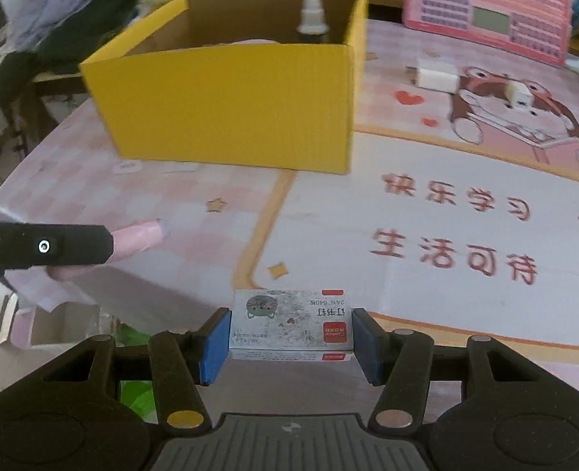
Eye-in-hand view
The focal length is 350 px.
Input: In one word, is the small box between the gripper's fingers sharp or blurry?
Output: Sharp
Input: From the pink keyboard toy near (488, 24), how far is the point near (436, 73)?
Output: Approximately 26.6cm.
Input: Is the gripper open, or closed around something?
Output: Closed around a small box
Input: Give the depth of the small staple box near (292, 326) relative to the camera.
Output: I'd say 13.9cm.
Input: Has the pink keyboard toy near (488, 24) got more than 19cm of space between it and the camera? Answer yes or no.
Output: Yes
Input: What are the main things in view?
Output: Yellow box, small white-and-red box, patterned table, black gripper
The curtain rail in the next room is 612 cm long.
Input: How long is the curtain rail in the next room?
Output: 612 cm
